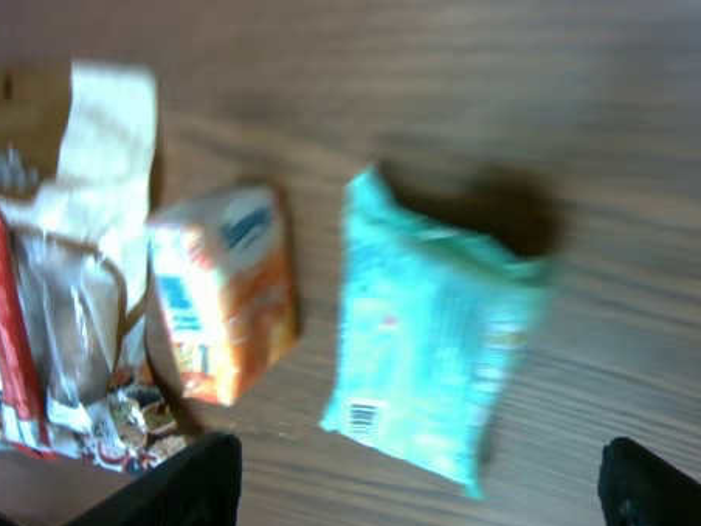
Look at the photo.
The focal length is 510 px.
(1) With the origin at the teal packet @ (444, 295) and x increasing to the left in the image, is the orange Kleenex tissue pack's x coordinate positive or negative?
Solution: positive
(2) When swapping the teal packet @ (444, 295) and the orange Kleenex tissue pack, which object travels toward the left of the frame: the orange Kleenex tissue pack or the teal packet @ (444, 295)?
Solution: the teal packet
